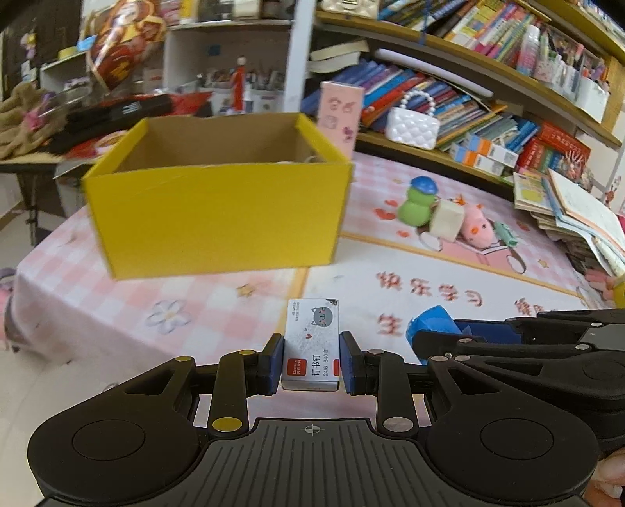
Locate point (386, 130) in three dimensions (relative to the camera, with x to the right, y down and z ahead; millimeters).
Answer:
(172, -333, 630)

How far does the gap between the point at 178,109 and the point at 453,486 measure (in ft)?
2.564

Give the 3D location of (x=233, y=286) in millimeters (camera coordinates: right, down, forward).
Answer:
(-79, 17, 277)

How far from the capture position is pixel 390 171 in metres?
0.587

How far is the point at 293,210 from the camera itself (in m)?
0.260

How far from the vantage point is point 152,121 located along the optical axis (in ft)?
1.089

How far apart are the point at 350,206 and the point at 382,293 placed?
0.590 feet

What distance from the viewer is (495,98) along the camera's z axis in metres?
0.597

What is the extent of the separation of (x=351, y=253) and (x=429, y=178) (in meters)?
0.168

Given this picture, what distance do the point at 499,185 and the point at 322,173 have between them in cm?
63.3

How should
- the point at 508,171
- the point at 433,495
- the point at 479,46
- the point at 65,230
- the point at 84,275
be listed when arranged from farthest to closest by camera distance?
the point at 508,171
the point at 479,46
the point at 65,230
the point at 84,275
the point at 433,495

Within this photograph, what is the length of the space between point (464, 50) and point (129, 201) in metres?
0.703

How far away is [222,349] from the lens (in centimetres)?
22.4

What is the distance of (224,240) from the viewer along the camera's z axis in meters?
0.261

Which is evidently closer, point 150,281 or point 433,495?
point 433,495

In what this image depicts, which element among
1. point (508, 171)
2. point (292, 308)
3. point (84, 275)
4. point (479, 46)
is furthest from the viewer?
point (508, 171)

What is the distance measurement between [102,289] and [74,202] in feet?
4.060

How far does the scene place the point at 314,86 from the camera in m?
0.645

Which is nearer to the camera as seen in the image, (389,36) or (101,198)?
(101,198)

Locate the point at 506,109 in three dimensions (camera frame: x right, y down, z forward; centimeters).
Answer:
(53.3, -44.6, 59.2)

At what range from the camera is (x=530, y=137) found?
57.7 centimetres

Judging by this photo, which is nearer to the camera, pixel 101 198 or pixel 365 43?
pixel 101 198

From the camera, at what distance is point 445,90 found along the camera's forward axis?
576mm
